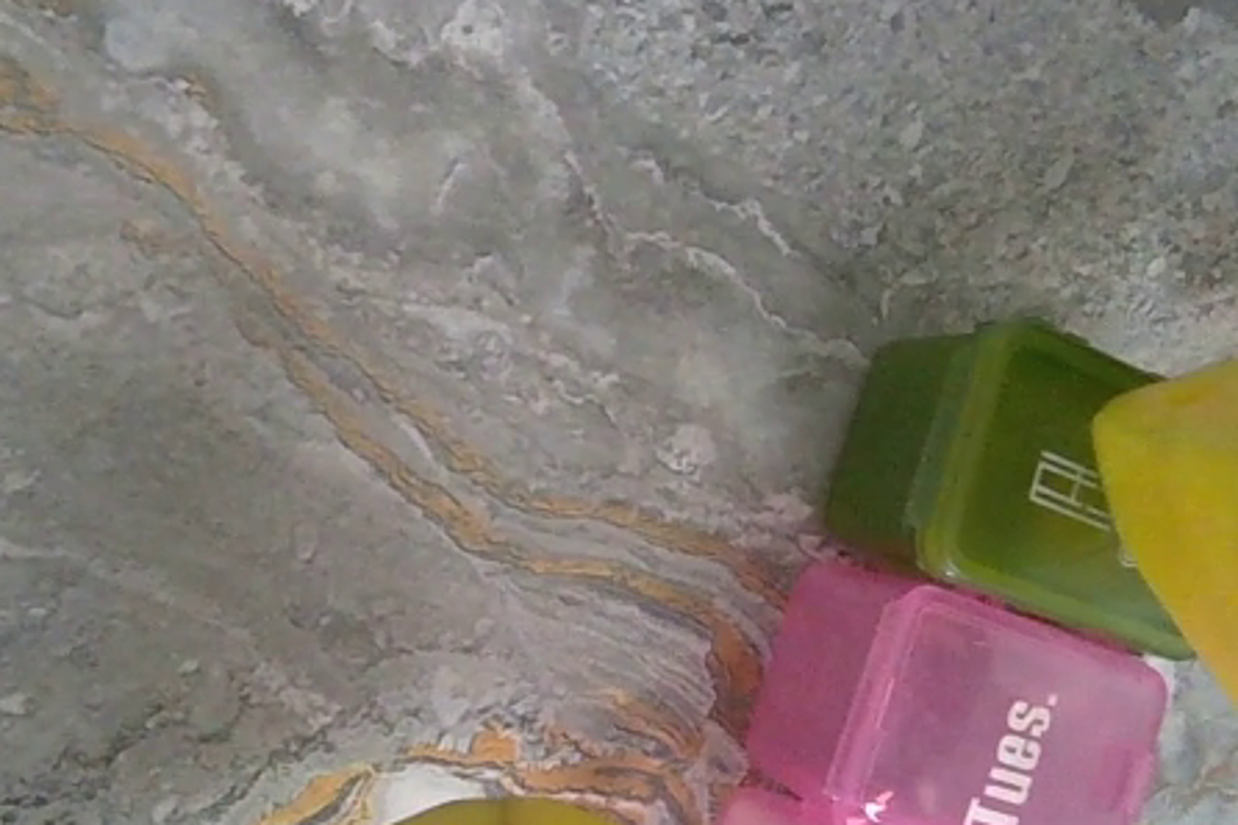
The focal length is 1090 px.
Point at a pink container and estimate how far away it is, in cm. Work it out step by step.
Location: (961, 740)
Endpoints: (764, 674), (1139, 804)
Size in the image = sqrt((1139 - 764)^2 + (804 - 674)^2) = 397 px
Real size ≈ 4.4 cm
Depth = focal length * real size / size in the image = 1090 * 4.4 / 397 = 12.1 cm
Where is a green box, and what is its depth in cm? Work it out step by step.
Location: (967, 484)
Endpoints: (998, 599), (1086, 347)
Size in the image = sqrt((1086 - 998)^2 + (599 - 347)^2) = 267 px
Real size ≈ 2.8 cm
Depth = focal length * real size / size in the image = 1090 * 2.8 / 267 = 11.4 cm
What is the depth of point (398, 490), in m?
0.119
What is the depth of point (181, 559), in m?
0.113
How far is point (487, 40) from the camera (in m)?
0.118
